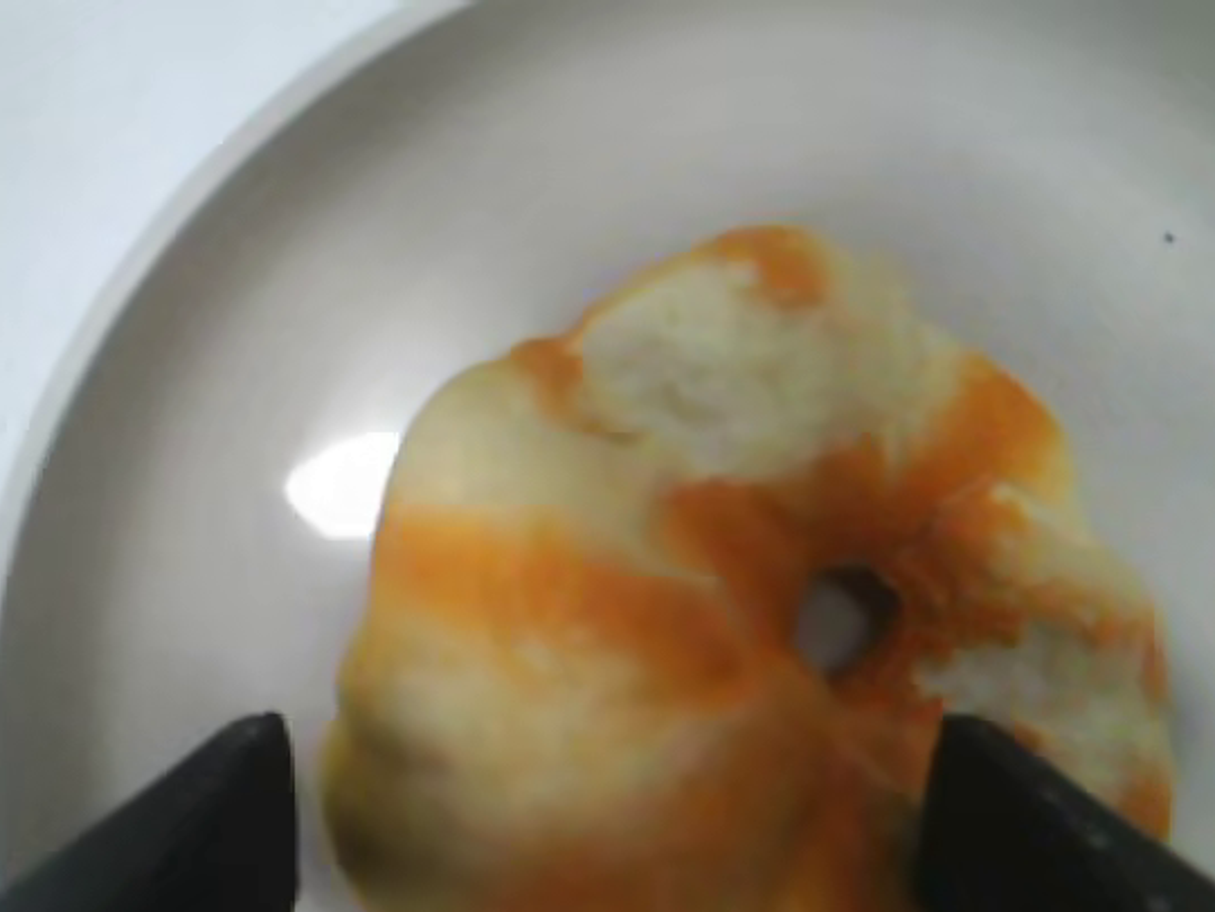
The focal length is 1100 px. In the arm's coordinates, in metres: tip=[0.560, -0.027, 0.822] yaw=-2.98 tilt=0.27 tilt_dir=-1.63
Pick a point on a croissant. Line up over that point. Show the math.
Croissant: at (718, 654)
Spot straight below the gripper: (603, 795)
Error right in the picture ≈ 0.012 m
Error up in the picture ≈ 0.014 m
Picture right, in the arm's axes = (cos(yaw), sin(yaw)) = (cos(-2.98), sin(-2.98)) = (-0.987, -0.161)
Picture up, in the arm's axes = (-sin(yaw), cos(yaw)) = (0.161, -0.987)
Move = error right × picture right + error up × picture up = 0.012 × (-0.987, -0.161) + 0.014 × (0.161, -0.987) = (-0.010, -0.016) m
New position = tip + move = (0.560, -0.027) + (-0.010, -0.016) = (0.550, -0.043) m
Length of the move = √((-0.010)² + (-0.016)²) = 0.019 m
Already lined up (within 0.02 m)? 0.019 < 0.02, so yes
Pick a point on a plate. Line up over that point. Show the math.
Plate: at (181, 451)
Spot straight below the gripper: (603, 795)
Error right in the picture ≈ -0.054 m
Error up in the picture ≈ 0.035 m
Picture right, in the arm's axes = (cos(yaw), sin(yaw)) = (cos(-2.98), sin(-2.98)) = (-0.987, -0.161)
Picture up, in the arm's axes = (-sin(yaw), cos(yaw)) = (0.161, -0.987)
Move = error right × picture right + error up × picture up = -0.054 × (-0.987, -0.161) + 0.035 × (0.161, -0.987) = (0.059, -0.026) m
New position = tip + move = (0.560, -0.027) + (0.059, -0.026) = (0.619, -0.053) m
Length of the move = √(0.059² + (-0.026)²) = 0.064 m
Already lined up (within 0.02 m)? 0.064 ≥ 0.02, so no
